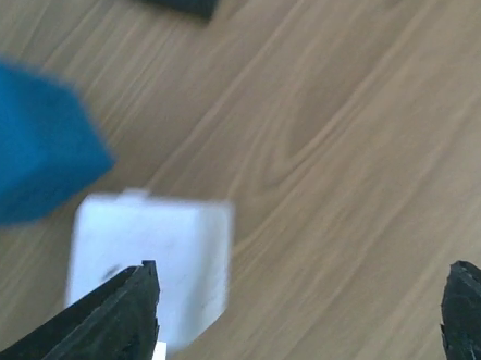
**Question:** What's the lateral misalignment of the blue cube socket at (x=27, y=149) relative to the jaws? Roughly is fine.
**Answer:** Left by 12 centimeters

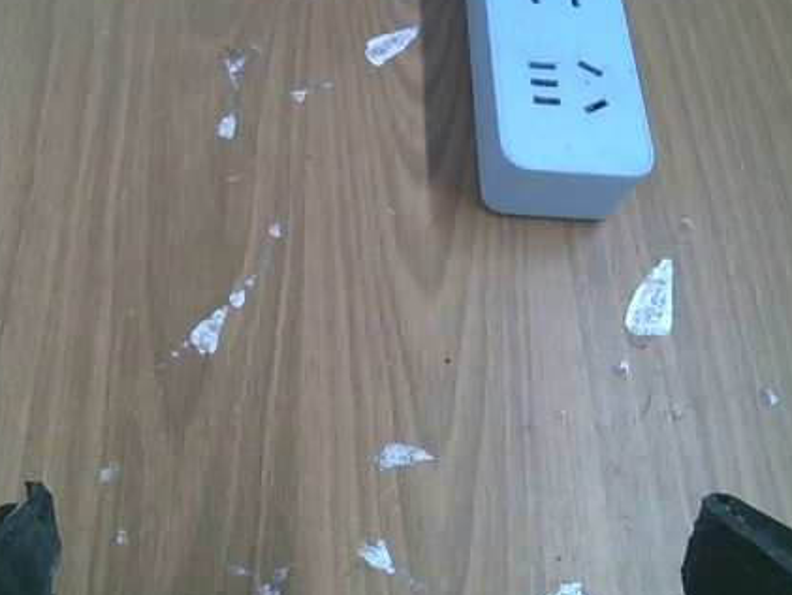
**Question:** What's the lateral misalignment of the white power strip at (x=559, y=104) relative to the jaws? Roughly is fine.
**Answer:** Right by 5 centimeters

